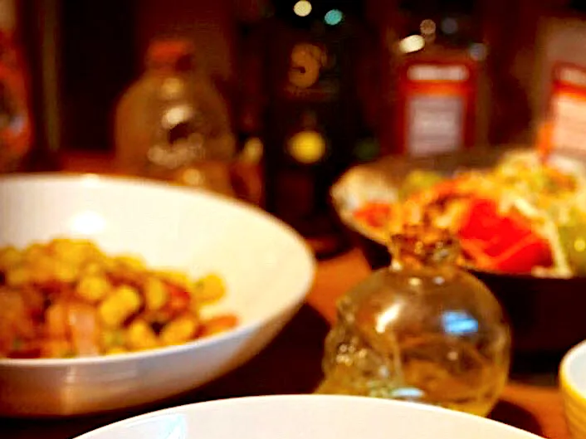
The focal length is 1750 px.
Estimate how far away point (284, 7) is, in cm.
104.1
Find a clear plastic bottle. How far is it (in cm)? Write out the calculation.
Pixel: (420, 332)
Endpoints: (334, 327), (510, 339)
Size in pixels = sqrt((510 - 334)^2 + (339 - 327)^2) = 176 px
Real size: about 8.4 cm
Depth = focal length * real size / size in pixels = 1750 * 8.4 / 176 = 83.5 cm
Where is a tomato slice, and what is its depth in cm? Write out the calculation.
Pixel: (501, 240)
Endpoints: (463, 221), (549, 265)
Size in pixels = sqrt((549 - 463)^2 + (265 - 221)^2) = 97 px
Real size: about 5.1 cm
Depth = focal length * real size / size in pixels = 1750 * 5.1 / 97 = 92.0 cm
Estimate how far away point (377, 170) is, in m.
1.031
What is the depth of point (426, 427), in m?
0.765
